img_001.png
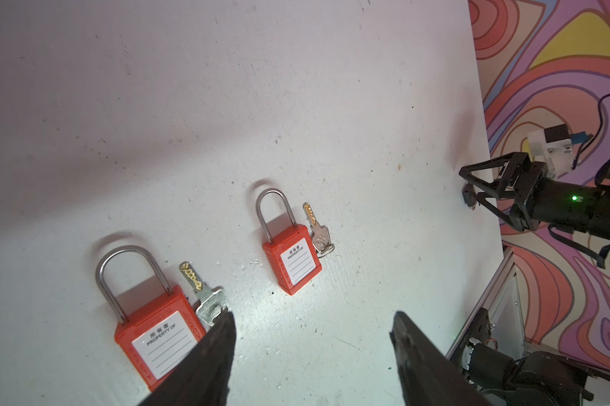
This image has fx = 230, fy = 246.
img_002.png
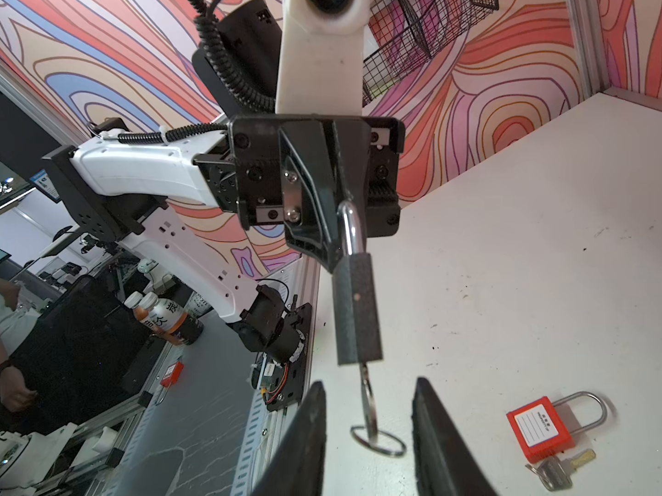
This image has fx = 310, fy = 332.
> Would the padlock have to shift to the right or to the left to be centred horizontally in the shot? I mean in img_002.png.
left
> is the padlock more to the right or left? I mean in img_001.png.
left
